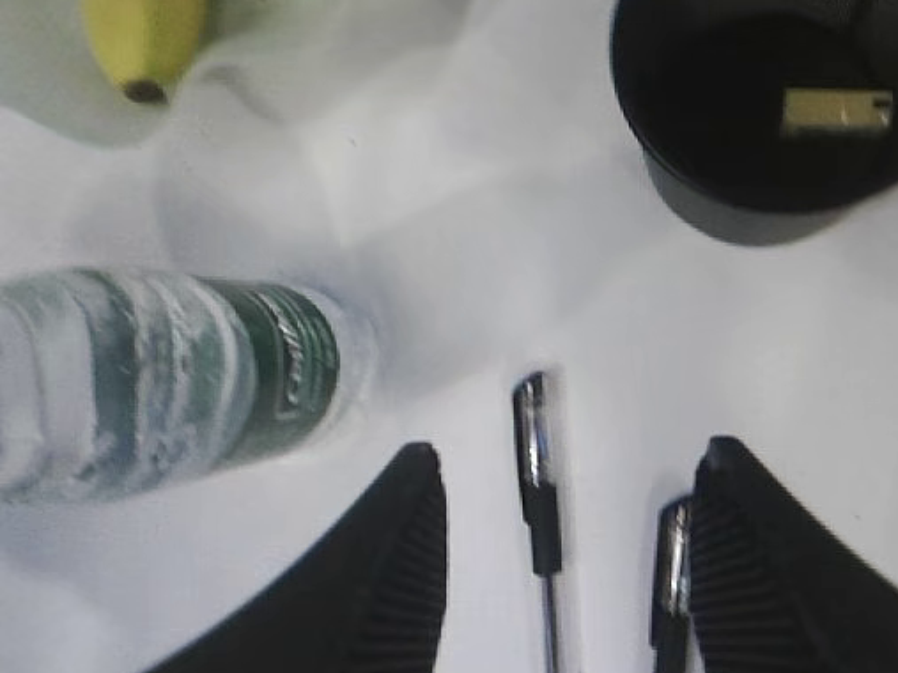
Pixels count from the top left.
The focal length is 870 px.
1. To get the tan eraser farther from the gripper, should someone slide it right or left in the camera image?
right
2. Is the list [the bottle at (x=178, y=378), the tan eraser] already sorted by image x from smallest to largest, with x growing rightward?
yes
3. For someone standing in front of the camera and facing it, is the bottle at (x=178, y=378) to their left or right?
right
